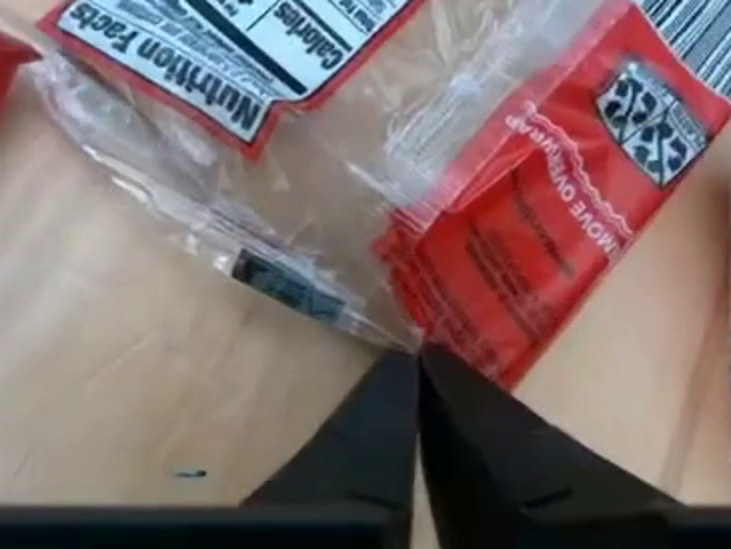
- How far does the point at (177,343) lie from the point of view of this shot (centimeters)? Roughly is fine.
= 10
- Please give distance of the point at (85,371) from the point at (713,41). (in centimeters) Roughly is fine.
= 14
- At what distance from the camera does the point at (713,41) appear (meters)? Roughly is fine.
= 0.13
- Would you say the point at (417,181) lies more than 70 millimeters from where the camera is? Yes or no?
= Yes
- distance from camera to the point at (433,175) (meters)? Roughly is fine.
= 0.11
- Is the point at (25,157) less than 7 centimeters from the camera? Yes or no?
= No
